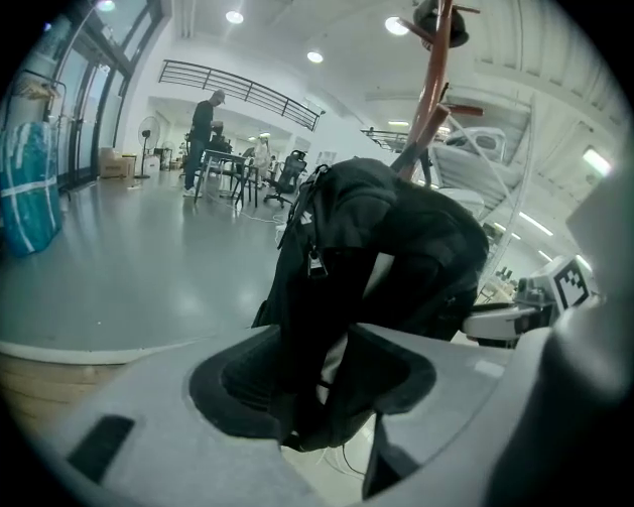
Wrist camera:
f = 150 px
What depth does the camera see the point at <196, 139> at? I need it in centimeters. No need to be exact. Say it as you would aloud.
one hundred forty-four centimetres
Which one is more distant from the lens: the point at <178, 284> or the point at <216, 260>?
the point at <216, 260>
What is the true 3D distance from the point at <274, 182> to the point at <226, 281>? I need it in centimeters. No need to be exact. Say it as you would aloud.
two hundred forty-six centimetres
